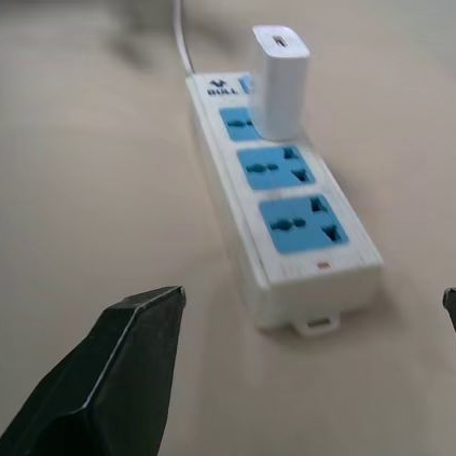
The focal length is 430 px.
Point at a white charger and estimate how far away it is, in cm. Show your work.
Location: (280, 67)
Edges: (275, 139), (282, 25)
Apparent size = sqrt((282 - 275)^2 + (139 - 25)^2) = 114 px
Physical size ≈ 5.8 cm
Depth = focal length * physical size / apparent size = 430 * 5.8 / 114 = 21.9 cm
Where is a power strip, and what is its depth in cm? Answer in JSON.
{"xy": [304, 256], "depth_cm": 18.0}
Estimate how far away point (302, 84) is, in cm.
21.4
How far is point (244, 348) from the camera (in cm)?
18.5
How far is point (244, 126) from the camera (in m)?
0.239
